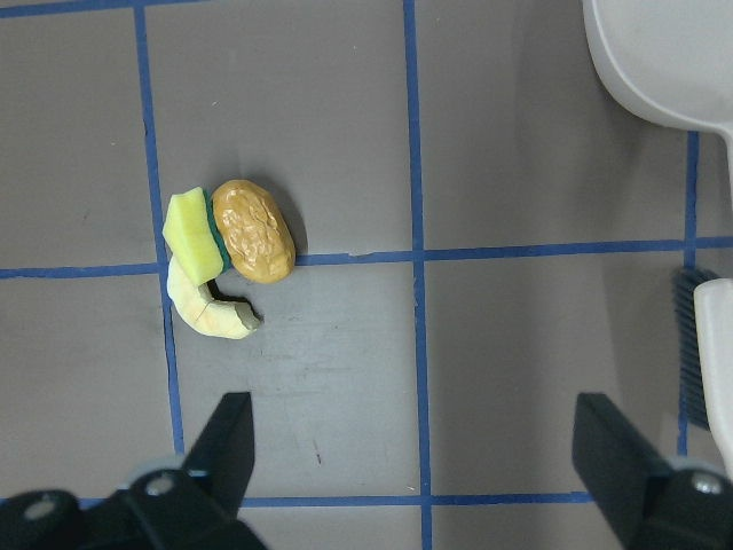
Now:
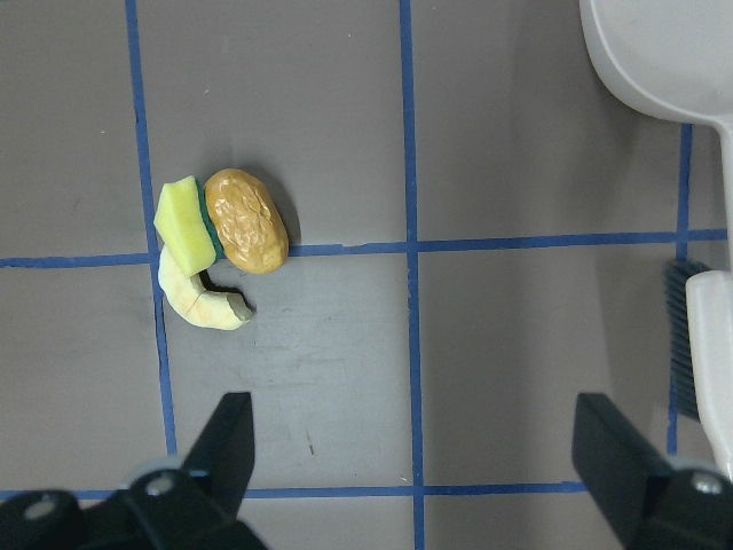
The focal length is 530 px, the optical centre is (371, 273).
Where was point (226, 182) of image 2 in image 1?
[233, 193]
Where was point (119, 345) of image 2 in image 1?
[128, 354]
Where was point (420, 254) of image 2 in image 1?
[427, 263]
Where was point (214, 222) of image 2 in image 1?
[222, 233]
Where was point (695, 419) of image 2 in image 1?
[705, 429]
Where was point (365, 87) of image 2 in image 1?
[371, 98]
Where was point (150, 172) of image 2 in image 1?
[159, 183]
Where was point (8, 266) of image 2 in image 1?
[20, 276]
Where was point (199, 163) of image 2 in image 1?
[207, 174]
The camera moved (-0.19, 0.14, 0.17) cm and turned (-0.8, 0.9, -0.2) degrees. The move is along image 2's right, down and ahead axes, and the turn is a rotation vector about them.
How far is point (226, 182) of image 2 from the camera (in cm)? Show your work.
Match in image 1: (233, 193)
Lens distortion: small
With the camera's turn undone = (233, 193) rotated by (0.8, -0.9, 0.2) degrees = (224, 185)
Disparity in y = 185 − 182 = 3 px, too small to triangulate
Depth by eye ≈ 40.8 cm
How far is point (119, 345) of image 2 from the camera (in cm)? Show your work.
Match in image 1: (128, 354)
Lens distortion: small
With the camera's turn undone = (128, 354) rotated by (0.8, -0.9, 0.2) degrees = (118, 346)
Disparity in x = 118 − 119 = -1 px, too small to triangulate
Depth by eye ≈ 49.0 cm
